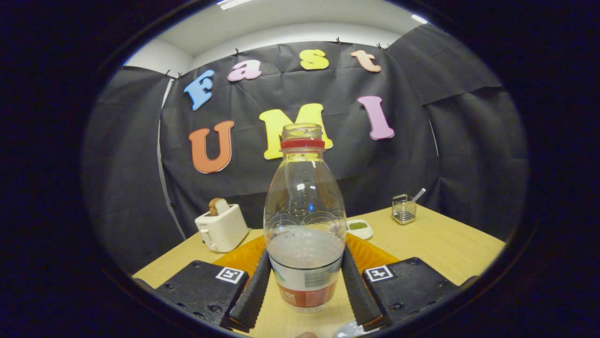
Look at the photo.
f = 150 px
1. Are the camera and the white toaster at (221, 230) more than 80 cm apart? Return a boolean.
False
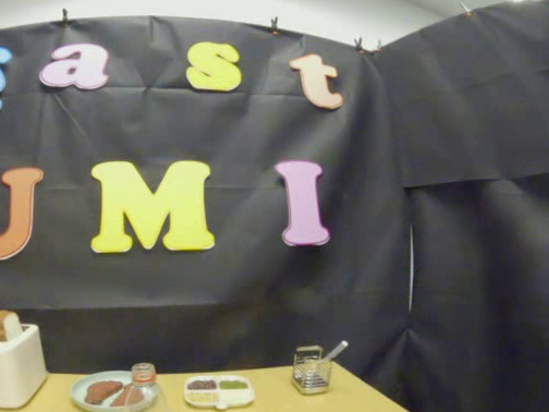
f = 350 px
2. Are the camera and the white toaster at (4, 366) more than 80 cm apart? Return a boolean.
False
